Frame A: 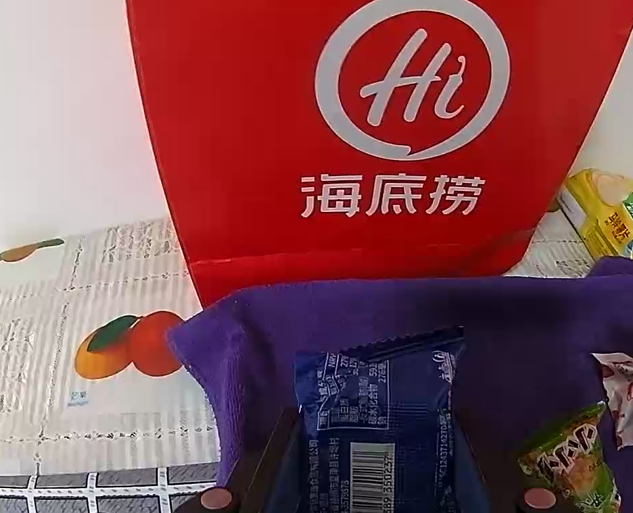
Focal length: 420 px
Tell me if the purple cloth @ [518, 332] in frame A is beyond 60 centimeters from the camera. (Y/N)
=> N
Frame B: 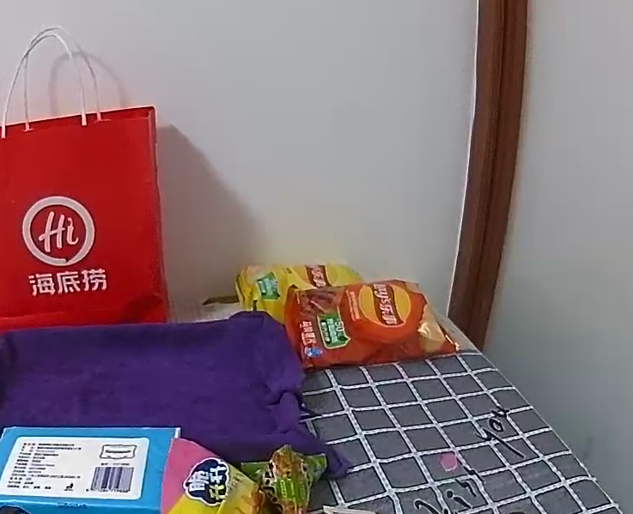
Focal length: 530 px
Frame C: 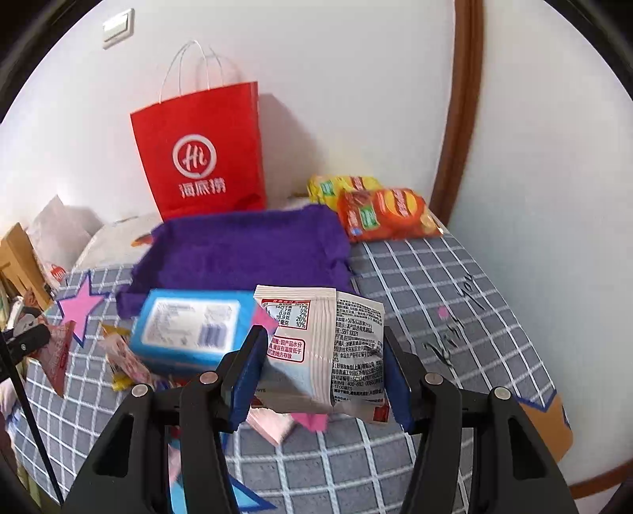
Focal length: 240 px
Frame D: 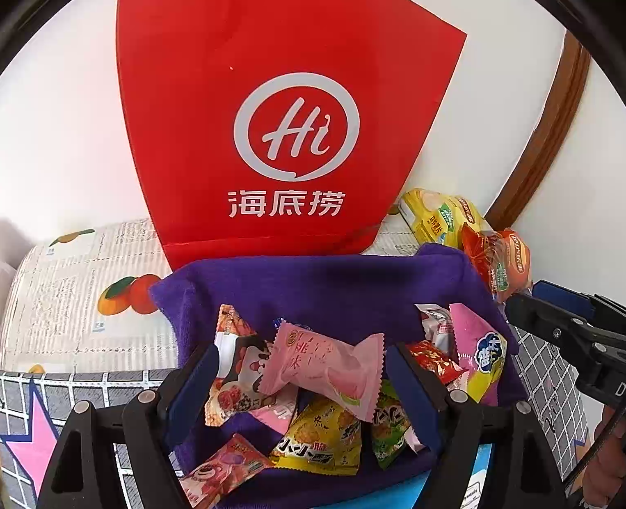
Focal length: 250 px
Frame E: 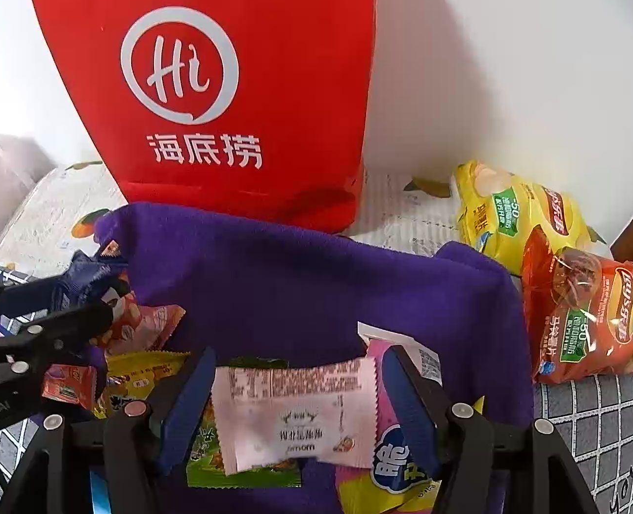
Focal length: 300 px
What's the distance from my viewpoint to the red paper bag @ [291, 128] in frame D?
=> 14.7 centimeters
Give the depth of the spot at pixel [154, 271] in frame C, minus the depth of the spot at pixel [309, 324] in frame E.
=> 13.8 centimeters
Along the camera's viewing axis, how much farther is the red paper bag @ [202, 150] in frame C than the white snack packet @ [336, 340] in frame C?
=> 24.8 centimeters
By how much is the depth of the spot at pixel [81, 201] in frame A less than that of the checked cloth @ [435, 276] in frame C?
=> 6.2 centimeters
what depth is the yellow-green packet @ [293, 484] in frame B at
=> 35.9 centimeters
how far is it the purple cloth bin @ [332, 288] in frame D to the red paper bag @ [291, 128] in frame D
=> 15.2 centimeters
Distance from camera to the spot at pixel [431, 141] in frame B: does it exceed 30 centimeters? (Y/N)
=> Y
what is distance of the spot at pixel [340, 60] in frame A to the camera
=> 14.9 centimeters
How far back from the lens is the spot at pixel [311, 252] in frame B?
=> 76.8 centimeters
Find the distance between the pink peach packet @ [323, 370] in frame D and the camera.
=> 12.8 centimeters
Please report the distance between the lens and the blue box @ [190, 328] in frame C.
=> 22.2 centimeters
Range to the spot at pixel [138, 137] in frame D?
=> 11.7 centimeters
